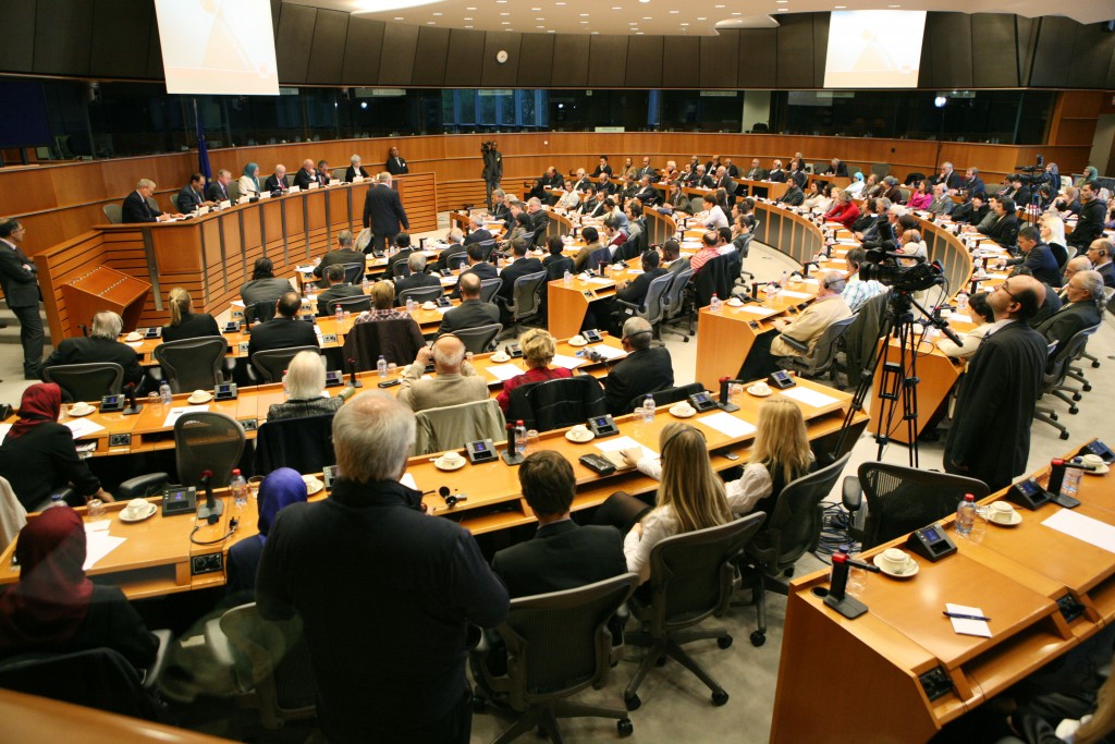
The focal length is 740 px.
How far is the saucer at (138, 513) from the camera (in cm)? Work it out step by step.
Endpoints: (119, 518), (156, 505)
Actual span: about 18.6 cm
Span in pixels = sqrt((156 - 119)^2 + (518 - 505)^2) = 39 px
Distance = focal length * actual span / span in pixels = 740 * 18.6 / 39 = 352.9 cm
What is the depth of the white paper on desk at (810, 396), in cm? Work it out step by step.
Endpoints: (780, 393), (839, 400)
Actual span: about 39.2 cm
Span in pixels = sqrt((839 - 780)^2 + (400 - 393)^2) = 59 px
Distance = focal length * actual span / span in pixels = 740 * 39.2 / 59 = 491.7 cm
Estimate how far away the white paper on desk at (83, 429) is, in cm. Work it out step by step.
Endpoints: (72, 436), (103, 425)
Actual span: about 19.6 cm
Span in pixels = sqrt((103 - 72)^2 + (436 - 425)^2) = 33 px
Distance = focal length * actual span / span in pixels = 740 * 19.6 / 33 = 439.5 cm
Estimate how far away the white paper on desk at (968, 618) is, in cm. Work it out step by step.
Endpoints: (943, 611), (988, 620)
Actual span: about 16.3 cm
Span in pixels = sqrt((988 - 943)^2 + (620 - 611)^2) = 46 px
Distance = focal length * actual span / span in pixels = 740 * 16.3 / 46 = 262.2 cm
